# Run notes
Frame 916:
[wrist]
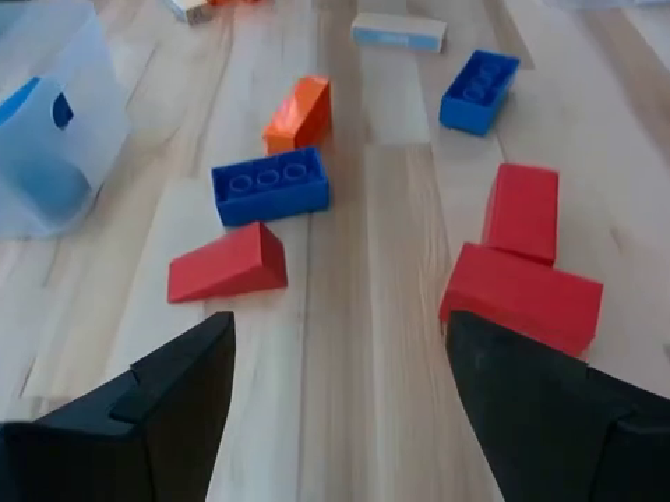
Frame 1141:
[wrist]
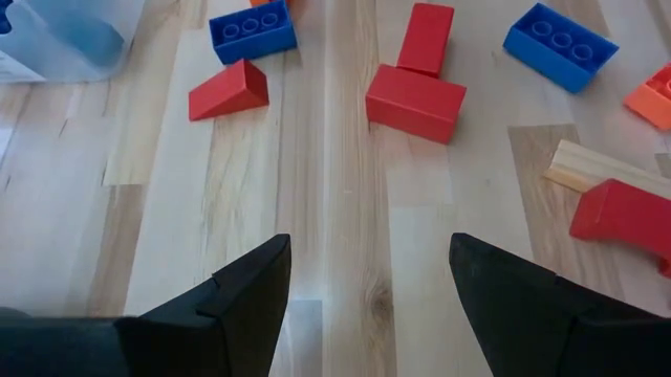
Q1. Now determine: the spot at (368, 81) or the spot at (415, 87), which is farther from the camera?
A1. the spot at (368, 81)

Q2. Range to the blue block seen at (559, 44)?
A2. 24 centimeters

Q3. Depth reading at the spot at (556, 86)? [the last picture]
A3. 25 centimeters

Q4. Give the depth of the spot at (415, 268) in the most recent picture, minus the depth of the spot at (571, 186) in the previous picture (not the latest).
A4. -7 centimeters

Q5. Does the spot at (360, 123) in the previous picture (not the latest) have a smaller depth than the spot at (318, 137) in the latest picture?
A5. nope

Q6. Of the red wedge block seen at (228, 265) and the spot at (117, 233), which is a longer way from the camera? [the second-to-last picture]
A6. the spot at (117, 233)

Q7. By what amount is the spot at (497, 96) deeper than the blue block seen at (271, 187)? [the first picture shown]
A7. 4 centimeters

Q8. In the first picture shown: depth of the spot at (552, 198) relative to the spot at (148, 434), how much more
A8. 18 centimeters

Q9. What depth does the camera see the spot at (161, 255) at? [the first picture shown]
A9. 25 centimeters

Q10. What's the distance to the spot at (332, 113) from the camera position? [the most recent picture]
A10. 26 centimeters

